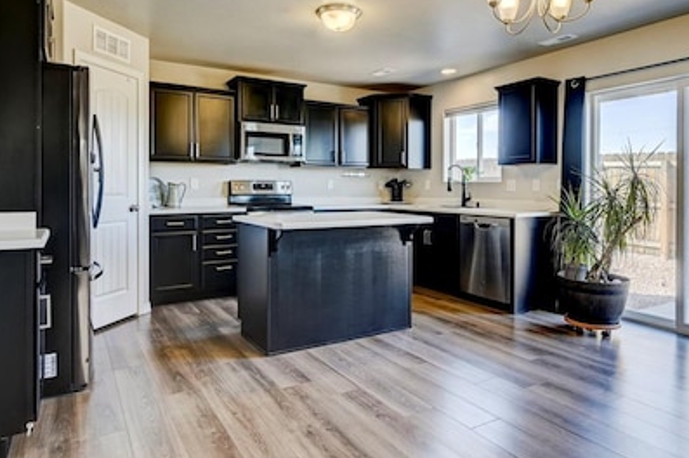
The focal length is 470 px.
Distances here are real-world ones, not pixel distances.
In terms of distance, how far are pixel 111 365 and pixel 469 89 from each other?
4.62 m

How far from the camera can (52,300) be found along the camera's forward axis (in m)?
2.61

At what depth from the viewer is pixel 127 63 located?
3.98 meters

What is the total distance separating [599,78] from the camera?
410 cm

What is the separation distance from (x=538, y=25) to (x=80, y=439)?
412cm

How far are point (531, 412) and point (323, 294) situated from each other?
153 cm

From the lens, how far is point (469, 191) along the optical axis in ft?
18.4

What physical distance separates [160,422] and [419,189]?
4.79m

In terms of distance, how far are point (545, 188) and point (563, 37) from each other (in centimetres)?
144

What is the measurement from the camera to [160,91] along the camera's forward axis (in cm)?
468

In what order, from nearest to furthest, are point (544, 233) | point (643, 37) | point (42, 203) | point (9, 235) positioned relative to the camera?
point (9, 235) < point (42, 203) < point (643, 37) < point (544, 233)

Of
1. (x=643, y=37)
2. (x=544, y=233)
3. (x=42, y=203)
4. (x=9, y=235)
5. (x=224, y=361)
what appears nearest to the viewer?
(x=9, y=235)

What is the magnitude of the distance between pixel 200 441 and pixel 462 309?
287cm

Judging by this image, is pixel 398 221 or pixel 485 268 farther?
pixel 485 268

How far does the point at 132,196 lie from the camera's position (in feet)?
13.5

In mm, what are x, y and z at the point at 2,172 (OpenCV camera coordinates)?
(-1603, -272, 2206)

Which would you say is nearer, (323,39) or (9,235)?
(9,235)

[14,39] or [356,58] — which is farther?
[356,58]

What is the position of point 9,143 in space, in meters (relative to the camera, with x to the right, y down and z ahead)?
(-1.58, -0.41, 2.20)

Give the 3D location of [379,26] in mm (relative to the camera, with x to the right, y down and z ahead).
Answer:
(296, -1722, 3853)

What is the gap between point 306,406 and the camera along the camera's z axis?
99.2 inches

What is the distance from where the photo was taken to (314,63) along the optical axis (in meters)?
5.08

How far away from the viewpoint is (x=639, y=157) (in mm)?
3880
